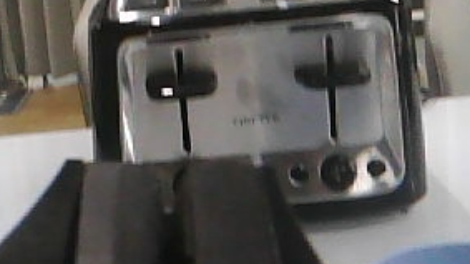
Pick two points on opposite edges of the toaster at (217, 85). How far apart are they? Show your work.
Real size ≈ 25.6 cm
Opposite edges: (92, 85), (417, 85)
Apparent size = 417 - 92 = 325 px
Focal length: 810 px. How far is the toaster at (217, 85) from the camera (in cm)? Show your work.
Depth = focal length * real size / apparent size = 810 * 25.6 / 325 = 63.8 cm
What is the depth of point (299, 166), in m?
0.636
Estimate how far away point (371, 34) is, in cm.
62.7
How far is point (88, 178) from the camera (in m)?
0.109
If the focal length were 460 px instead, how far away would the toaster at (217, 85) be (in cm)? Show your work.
Depth = focal length * real size / apparent size = 460 * 25.6 / 325 = 36.2 cm
